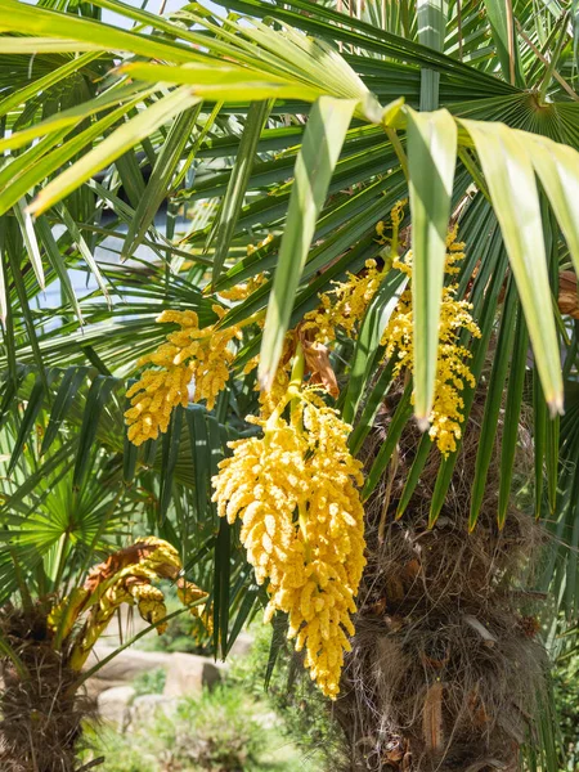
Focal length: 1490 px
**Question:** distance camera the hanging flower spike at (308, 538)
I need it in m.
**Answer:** 1.856 m

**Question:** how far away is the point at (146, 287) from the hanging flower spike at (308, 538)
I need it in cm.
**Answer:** 101.6 cm

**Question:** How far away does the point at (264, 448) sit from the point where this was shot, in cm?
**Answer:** 186.1 cm

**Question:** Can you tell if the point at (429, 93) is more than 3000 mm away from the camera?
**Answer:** No

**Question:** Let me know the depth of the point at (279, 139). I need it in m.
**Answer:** 2.115 m

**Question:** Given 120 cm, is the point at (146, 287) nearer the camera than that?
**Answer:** No

